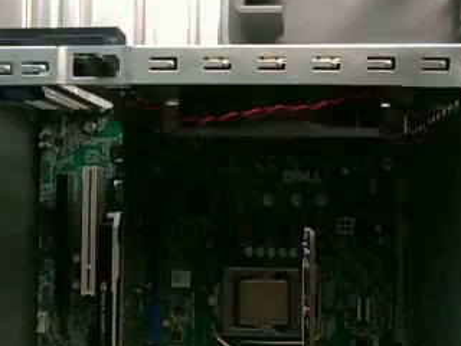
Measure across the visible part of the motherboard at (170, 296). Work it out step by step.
True size ≈ 24.1 cm
Edge pixels: (40, 292), (395, 304)
Size in pixels = √((395 − 40)² + (304 − 292)²) = 355 px
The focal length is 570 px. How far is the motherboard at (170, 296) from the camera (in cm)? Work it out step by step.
Distance from the camera = focal length × true size ÷ size in pixels = 570 × 24.1 ÷ 355 = 38.7 cm
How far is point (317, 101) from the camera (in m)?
0.240
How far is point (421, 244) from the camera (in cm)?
34.8
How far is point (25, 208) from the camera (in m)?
0.378
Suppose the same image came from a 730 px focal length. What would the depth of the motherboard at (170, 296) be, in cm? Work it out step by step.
Distance from the camera = focal length × true size ÷ size in pixels = 730 × 24.1 ÷ 355 = 49.6 cm
